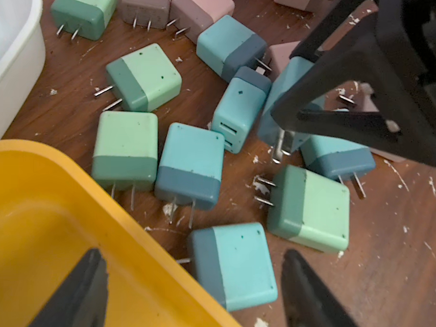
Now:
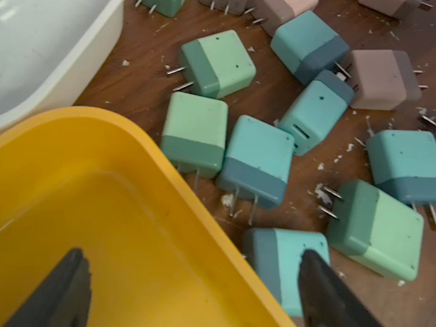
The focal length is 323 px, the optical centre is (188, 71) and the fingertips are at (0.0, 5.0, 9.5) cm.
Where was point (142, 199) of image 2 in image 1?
[80, 224]
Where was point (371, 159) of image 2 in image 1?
[298, 143]
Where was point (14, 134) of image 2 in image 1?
out of view
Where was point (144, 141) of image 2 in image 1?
[67, 166]
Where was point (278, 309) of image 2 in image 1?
[220, 309]
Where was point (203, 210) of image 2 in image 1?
[138, 227]
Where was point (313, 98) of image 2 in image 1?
[233, 94]
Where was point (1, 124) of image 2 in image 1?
out of view
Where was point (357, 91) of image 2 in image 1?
[276, 82]
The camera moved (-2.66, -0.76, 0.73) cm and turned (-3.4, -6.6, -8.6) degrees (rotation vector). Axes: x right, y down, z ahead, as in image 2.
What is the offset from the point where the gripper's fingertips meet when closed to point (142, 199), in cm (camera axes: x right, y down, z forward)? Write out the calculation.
Same point in image 1: (80, 224)
Lens distortion: small
Without the rotation = (80, 224) rotated by (3.4, 6.6, 8.6) degrees = (103, 183)
Parallax in x = 103 - 142 = -39 px
Pixels from centre = 103 - 188 = -85 px
Depth = (focal length × move right - pixels from centre × move ahead) / parallax = (323 × (-2.66) - (-85) × 0.73) / (-39) = (-859.18 - (-62.05)) / (-39) = -797.13 / (-39) = 20.4 cm
Right of the camera ≈ -2.9 cm
Down from the camera ≈ 7.5 cm
Offset = (right, down, depth) - fingertips = (-2.9, 7.5, 20.4) - (0.0, 5.0, 9.5) = (-2.9, 2.5, 10.9) cm
Would the fingertips close on that exact spot? no
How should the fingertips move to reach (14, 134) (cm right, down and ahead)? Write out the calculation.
Same point in image 1: out of view, so can't triangulate
Depth ≈ 16.0 cm
Right of the camera ≈ -8.6 cm
Down from the camera ≈ 2.9 cm
Offset = (right, down, depth) - fingertips = (-8.6, 2.9, 16.0) - (0.0, 5.0, 9.5) = (-8.6, -2.1, 6.5) cm
Would the fingertips close on that exact spot? no
